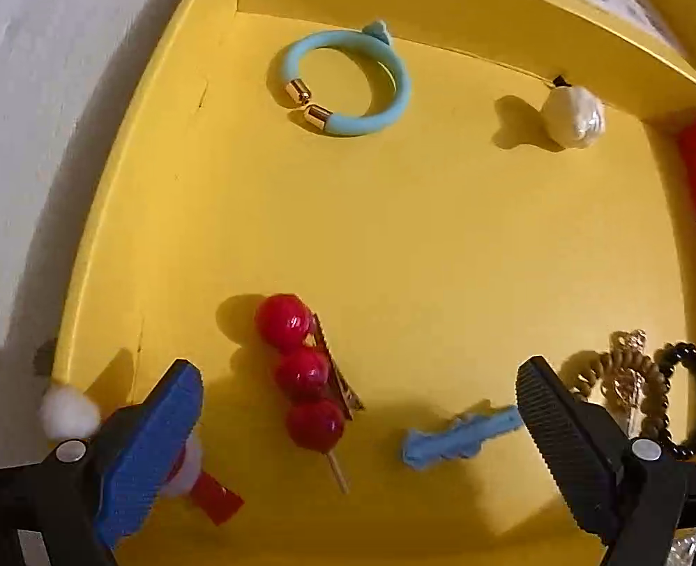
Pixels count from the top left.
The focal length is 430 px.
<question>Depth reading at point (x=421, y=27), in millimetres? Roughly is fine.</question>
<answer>197</answer>
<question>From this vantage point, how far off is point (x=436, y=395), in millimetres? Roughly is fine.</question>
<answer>160</answer>
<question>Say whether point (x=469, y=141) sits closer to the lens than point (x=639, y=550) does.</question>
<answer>Nope.</answer>
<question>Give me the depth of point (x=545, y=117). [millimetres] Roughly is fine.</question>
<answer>195</answer>
